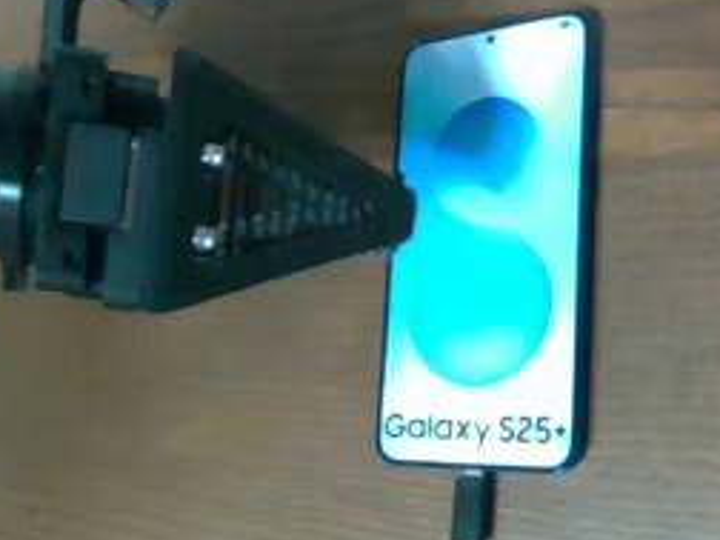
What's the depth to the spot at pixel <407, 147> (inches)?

approximately 13.7 in

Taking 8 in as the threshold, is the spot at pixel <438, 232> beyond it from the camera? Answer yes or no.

yes

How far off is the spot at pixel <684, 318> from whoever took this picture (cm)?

approximately 28.6 cm

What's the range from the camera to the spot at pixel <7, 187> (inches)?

approximately 10.1 in

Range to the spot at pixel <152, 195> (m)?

approximately 0.234 m

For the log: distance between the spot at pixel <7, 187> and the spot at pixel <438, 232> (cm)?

approximately 14.4 cm

